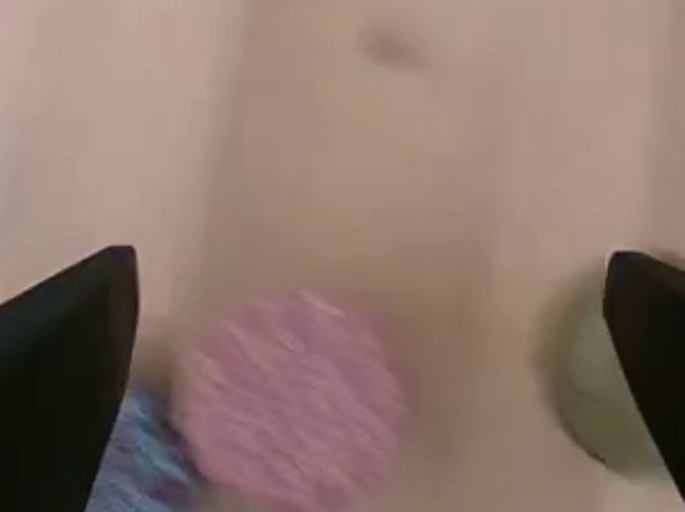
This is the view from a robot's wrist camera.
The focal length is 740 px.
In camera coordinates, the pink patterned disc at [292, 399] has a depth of 19.7 centimeters.
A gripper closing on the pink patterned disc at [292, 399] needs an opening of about 6.0 centimeters.
